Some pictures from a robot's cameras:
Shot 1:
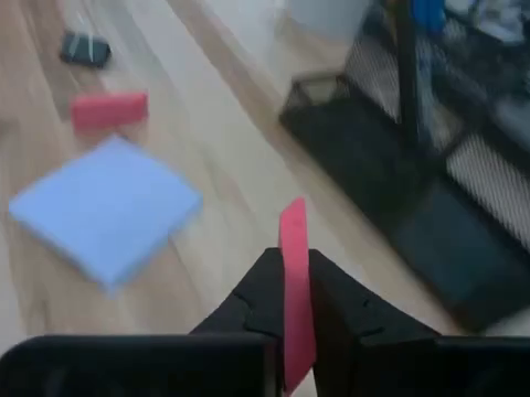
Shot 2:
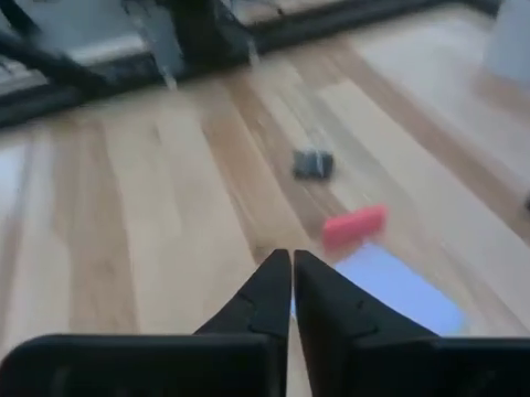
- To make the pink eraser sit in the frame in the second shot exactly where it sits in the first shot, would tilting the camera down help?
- yes
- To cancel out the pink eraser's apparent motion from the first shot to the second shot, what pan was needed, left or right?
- right
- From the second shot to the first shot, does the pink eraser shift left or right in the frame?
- left
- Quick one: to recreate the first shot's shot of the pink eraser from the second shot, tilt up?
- no
